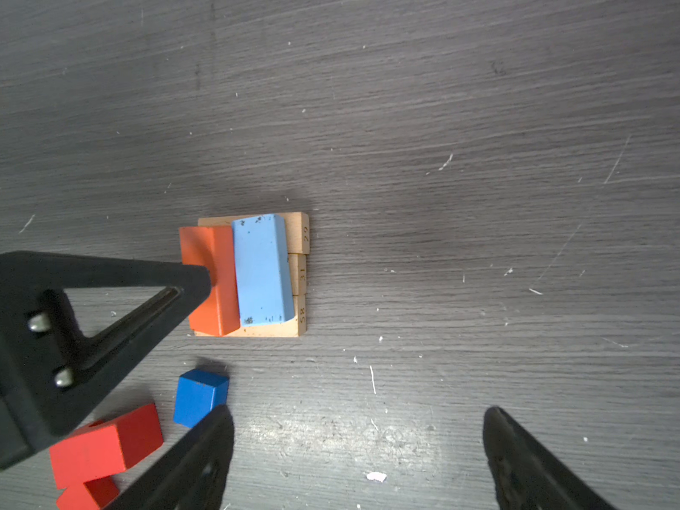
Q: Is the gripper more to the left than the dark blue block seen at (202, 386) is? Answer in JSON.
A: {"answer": false}
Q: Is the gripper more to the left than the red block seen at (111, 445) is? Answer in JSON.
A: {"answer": false}
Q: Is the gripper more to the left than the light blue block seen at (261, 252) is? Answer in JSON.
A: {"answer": false}
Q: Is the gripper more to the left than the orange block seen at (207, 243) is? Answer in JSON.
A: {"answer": false}
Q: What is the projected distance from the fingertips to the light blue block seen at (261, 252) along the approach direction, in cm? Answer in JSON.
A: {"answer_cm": 9.2}
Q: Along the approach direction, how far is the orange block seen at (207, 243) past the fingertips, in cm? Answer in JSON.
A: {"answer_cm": 9.2}
